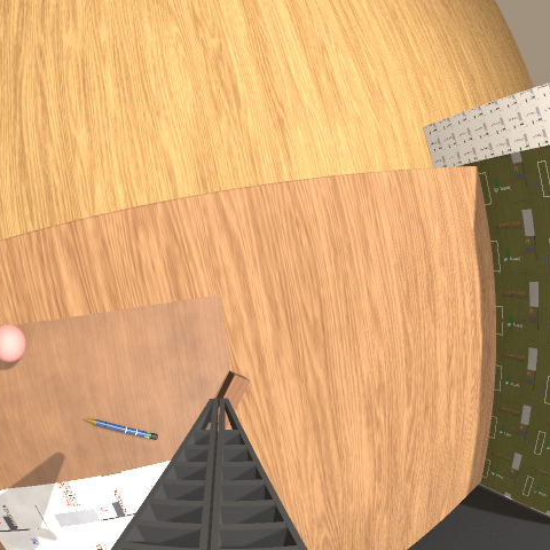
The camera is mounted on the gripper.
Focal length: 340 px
From the hand camera's perspective, the pen is offset from the gripper centerline by 17.5 cm down.
The approach-axis offset between the TCP and the sheet of paper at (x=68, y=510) is 6.9 cm.
To line the gripper up with the sheet of paper, it should move 20.2 cm to the left and 28.2 cm down.
Along where the gripper points, the separation between its tips and the pen is 13.4 cm.
To line up with the pen, the gripper must shift left.
To center on the spot at (x=94, y=485), the arm must translate left.
Aligning the TCP with the ball requires a shift to the left.
